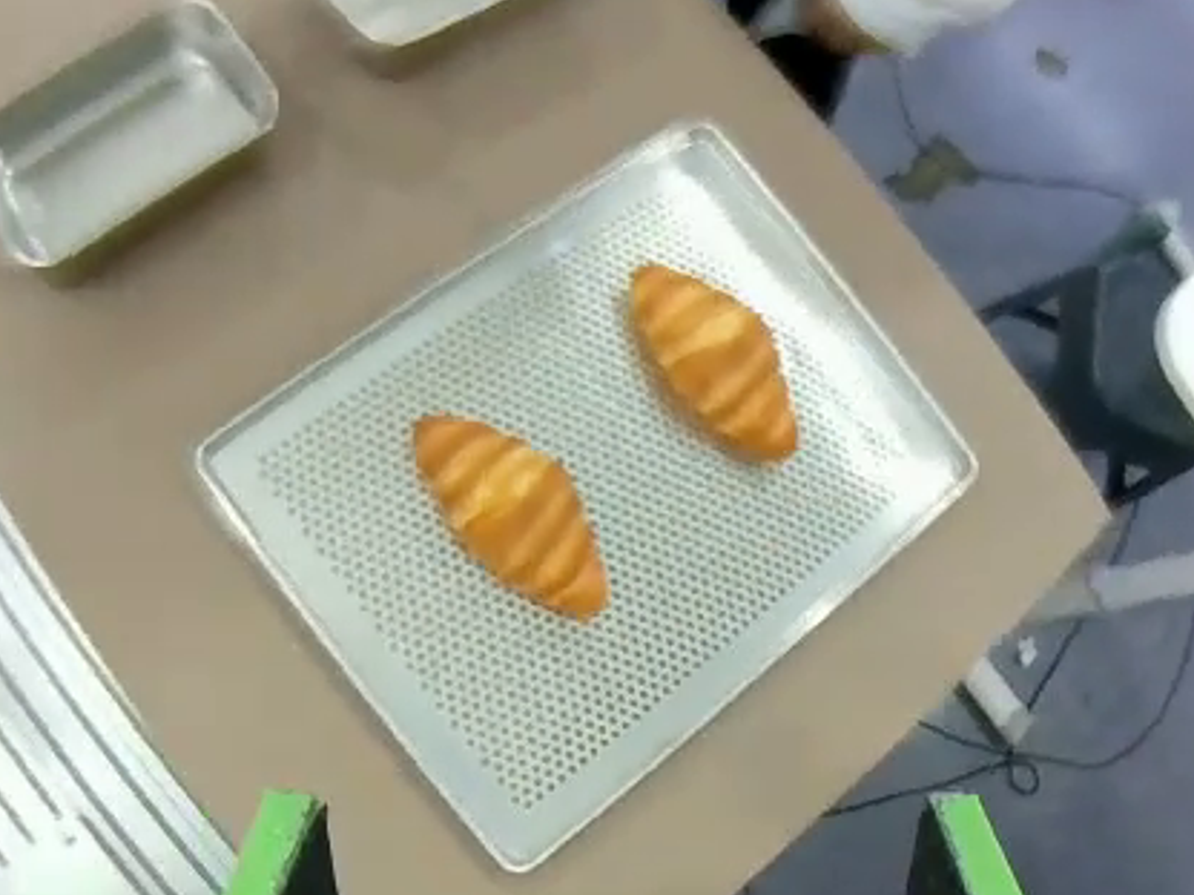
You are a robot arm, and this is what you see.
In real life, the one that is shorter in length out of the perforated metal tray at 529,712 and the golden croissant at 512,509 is the golden croissant.
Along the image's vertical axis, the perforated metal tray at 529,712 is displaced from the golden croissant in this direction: down.
